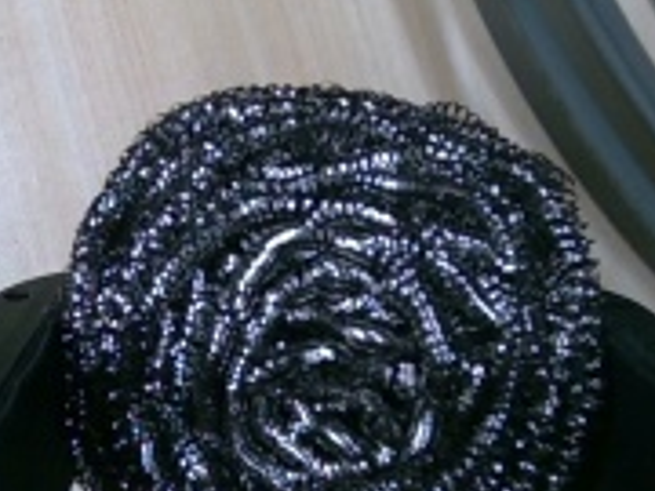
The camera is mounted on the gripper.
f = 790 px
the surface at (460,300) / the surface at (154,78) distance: 128 mm
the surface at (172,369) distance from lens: 64 mm
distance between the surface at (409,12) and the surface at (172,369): 133 mm
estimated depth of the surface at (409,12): 179 mm
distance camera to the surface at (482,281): 65 mm
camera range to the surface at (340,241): 64 mm
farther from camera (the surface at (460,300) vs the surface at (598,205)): the surface at (598,205)
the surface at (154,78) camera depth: 175 mm
